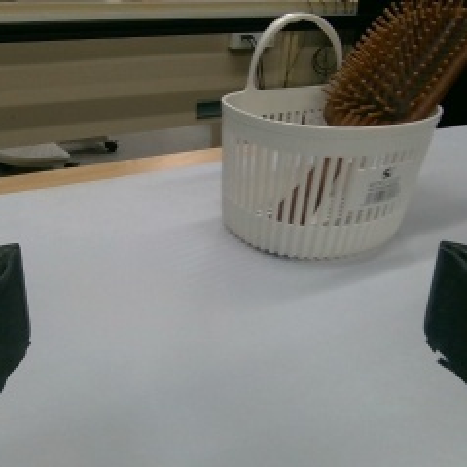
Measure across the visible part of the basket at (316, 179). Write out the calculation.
Physical size ~ 15.2 cm
Opposite edges: (229, 96), (406, 206)
Apparent size = sqrt((406 - 229)**2 + (206 - 96)**2) = 208 px
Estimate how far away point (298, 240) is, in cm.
29.8
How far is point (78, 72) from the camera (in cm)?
134.5
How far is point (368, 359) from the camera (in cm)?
22.8
